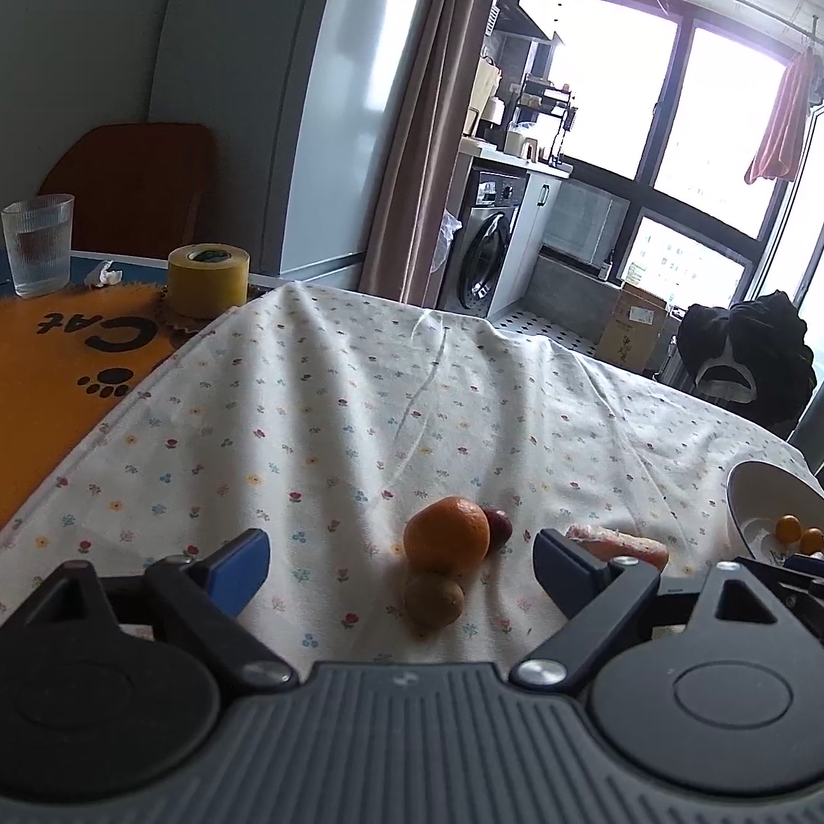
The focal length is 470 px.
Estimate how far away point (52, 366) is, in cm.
29.9
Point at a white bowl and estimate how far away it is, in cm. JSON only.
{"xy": [762, 493], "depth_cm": 32.8}
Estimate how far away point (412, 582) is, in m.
0.210
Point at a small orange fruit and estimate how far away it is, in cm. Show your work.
Position in the image: (445, 539)
Edge pixels: (403, 544), (489, 528)
Apparent size = sqrt((489 - 403)^2 + (544 - 528)^2) = 87 px
Physical size: about 4.2 cm
Distance from the camera = focal length * physical size / apparent size = 470 * 4.2 / 87 = 22.7 cm
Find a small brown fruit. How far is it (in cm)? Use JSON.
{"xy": [435, 599], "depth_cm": 20.1}
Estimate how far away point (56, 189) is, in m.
0.762
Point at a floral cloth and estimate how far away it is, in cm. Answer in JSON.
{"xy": [315, 416], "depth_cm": 31.5}
